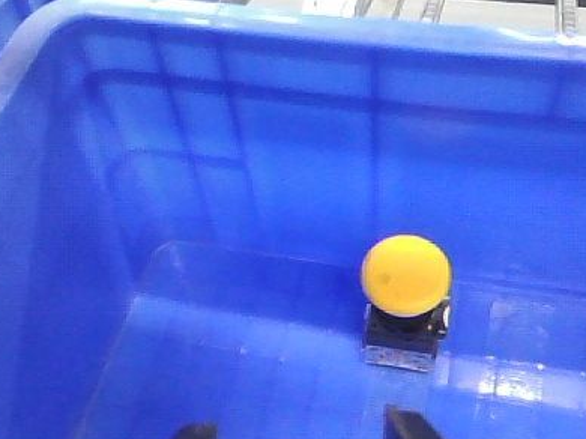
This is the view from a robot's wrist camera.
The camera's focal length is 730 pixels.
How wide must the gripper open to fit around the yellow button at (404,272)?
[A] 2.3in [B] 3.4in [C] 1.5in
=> [C]
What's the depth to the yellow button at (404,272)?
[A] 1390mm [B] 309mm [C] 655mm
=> [B]
